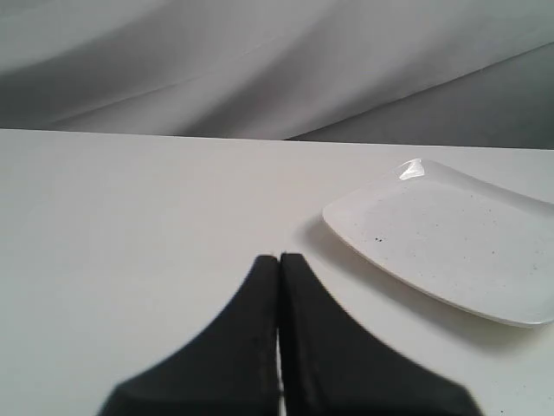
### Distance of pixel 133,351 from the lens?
32.0 cm.

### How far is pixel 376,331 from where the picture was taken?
33.6 cm.

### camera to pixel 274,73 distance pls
78.0 cm.

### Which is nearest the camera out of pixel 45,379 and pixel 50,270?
Pixel 45,379.

